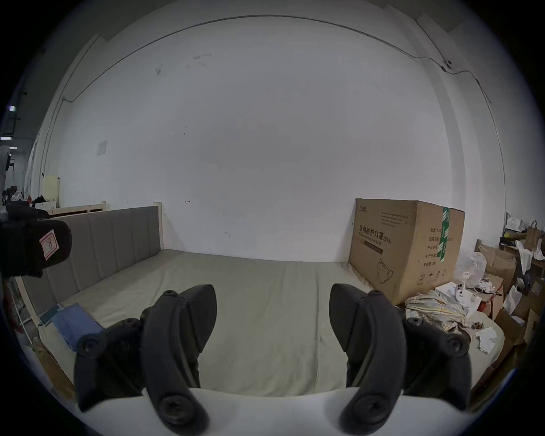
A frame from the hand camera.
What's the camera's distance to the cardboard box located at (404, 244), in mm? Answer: 560 mm.
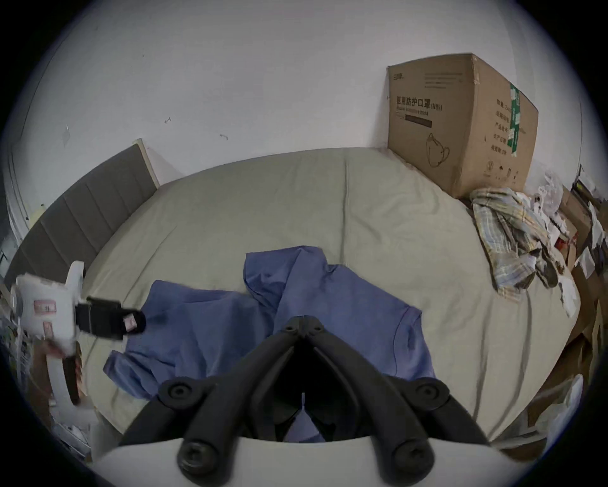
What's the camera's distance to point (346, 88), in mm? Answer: 677 mm.
